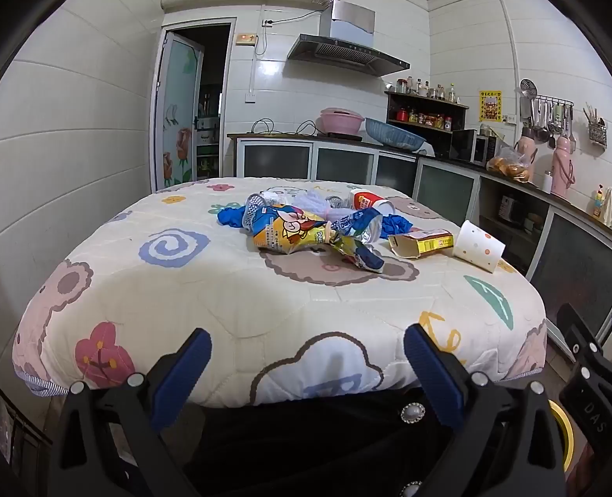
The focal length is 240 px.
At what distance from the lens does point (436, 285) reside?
252 millimetres

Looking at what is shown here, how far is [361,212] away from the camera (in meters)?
0.264

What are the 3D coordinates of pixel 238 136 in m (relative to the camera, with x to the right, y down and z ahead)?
(-0.411, -0.694, 1.326)

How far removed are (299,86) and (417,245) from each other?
2.029 meters

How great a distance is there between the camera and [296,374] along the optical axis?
0.509 ft

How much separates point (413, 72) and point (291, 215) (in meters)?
2.672

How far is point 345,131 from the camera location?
1.723 m

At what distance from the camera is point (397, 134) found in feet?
5.121

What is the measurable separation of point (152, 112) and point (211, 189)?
1.740 metres

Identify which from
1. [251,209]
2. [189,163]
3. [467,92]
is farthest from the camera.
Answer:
[189,163]

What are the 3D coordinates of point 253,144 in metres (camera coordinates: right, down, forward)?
(-0.327, -0.658, 1.387)

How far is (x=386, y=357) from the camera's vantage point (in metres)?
0.171

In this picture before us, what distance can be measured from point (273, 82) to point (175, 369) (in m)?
2.196

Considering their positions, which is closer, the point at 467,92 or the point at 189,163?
the point at 467,92

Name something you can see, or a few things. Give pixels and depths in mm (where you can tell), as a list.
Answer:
- white dotted paper cup [478,246]: 309 mm
- flattened yellow carton [421,241]: 313 mm
- yellow snack bag [292,233]: 290 mm
- quilt-covered table [190,285]: 217 mm
- red-and-white cup [366,200]

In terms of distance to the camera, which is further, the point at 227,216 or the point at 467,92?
the point at 467,92

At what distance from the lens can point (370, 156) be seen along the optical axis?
5.245ft

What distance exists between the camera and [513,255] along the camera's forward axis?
123.8cm
